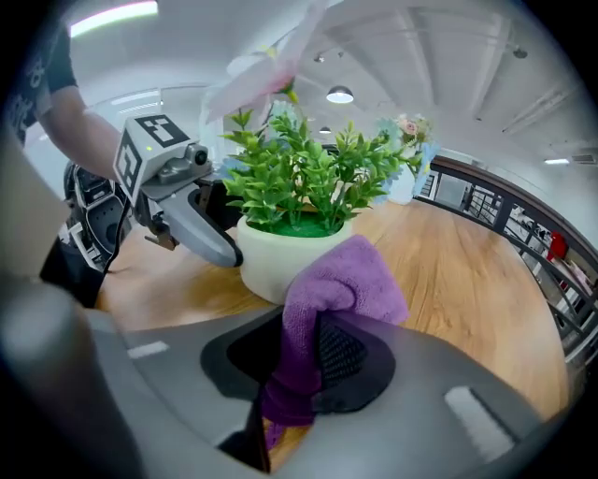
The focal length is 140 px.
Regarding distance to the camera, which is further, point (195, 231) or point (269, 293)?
point (269, 293)

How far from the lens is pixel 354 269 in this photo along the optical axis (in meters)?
0.096

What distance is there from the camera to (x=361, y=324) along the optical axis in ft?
0.227

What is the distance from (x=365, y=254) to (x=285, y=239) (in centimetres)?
6.3

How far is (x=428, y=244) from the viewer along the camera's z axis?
0.229 meters

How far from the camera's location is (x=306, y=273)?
101mm

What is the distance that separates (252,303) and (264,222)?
0.087 m

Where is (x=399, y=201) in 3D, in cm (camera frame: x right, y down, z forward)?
(35.6, -12.9, 44.3)

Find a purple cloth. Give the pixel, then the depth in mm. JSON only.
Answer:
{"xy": [341, 286], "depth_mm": 94}

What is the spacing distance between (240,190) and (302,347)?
0.454ft

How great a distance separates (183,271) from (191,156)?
15.6cm

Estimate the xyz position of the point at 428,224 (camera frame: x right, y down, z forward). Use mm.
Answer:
(348, -33, 308)

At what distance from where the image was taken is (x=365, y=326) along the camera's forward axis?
6.6 cm

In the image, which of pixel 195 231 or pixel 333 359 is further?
pixel 195 231

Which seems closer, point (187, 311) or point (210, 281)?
point (187, 311)

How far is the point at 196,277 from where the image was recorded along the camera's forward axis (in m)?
0.162

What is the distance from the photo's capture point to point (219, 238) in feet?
0.361

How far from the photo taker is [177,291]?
13.9cm
